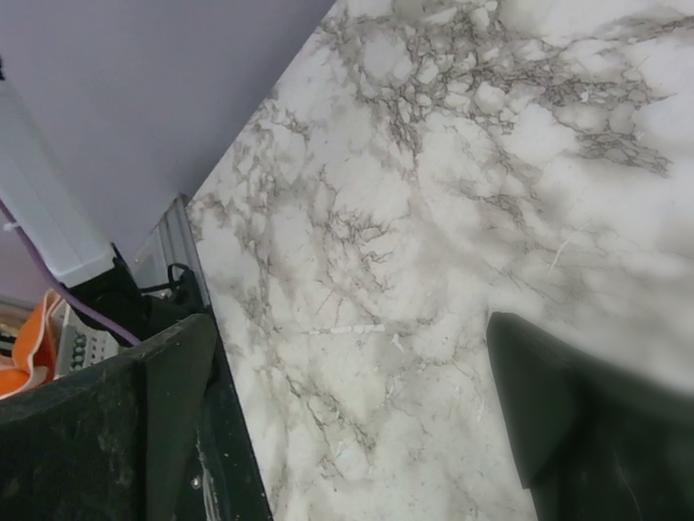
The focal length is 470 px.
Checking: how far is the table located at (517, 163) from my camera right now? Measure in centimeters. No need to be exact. 34 cm
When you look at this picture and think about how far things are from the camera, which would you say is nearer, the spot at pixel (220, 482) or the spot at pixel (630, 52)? the spot at pixel (630, 52)
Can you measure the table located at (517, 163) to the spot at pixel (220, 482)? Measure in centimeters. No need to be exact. 38 cm
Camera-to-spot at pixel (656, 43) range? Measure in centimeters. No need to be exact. 30 cm
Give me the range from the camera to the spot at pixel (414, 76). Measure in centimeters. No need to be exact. 47 cm
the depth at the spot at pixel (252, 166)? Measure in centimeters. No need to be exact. 65 cm
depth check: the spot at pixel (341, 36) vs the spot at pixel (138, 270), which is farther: the spot at pixel (138, 270)
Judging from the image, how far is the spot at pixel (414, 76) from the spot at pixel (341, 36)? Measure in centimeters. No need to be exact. 19 cm
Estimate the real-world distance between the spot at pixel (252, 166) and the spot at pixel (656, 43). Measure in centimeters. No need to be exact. 48 cm
